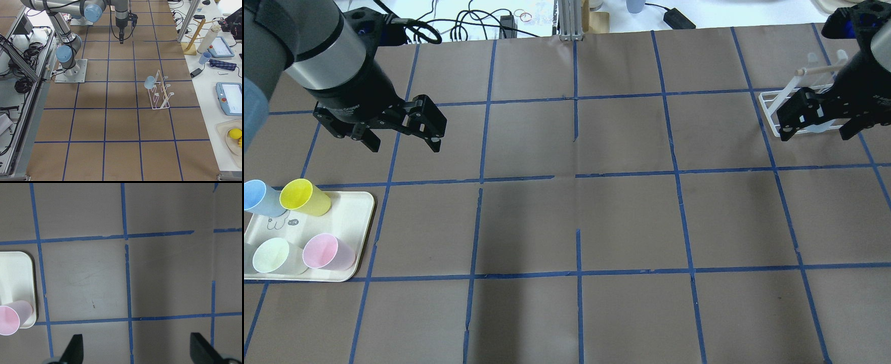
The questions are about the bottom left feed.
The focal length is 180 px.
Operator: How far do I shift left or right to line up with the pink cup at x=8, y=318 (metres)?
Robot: 0.316 m to the left
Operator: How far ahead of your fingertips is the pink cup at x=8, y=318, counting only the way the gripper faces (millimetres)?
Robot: 293 mm
